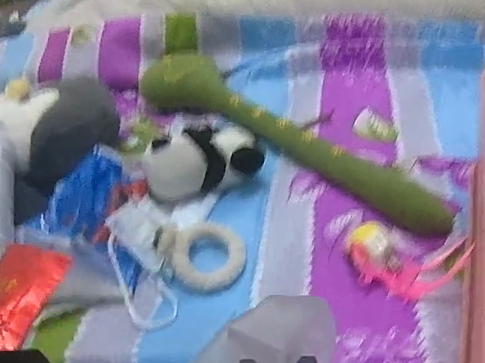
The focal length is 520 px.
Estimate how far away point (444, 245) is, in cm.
37.1
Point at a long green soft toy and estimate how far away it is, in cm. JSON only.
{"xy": [181, 80], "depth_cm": 57.8}
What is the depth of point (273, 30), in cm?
62.5
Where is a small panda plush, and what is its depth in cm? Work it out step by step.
Location: (196, 162)
Edge pixels: (145, 175), (257, 142)
Size in pixels = √((257 - 145)² + (175 - 142)²) = 117 px
Physical size ≈ 10.3 cm
Depth = focal length × physical size / size in pixels = 520 × 10.3 / 117 = 45.8 cm
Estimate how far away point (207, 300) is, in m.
0.371
